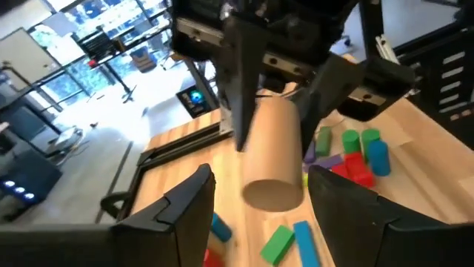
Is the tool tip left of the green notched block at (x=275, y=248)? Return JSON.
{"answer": true}
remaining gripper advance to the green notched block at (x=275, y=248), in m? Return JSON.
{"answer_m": 0.204}
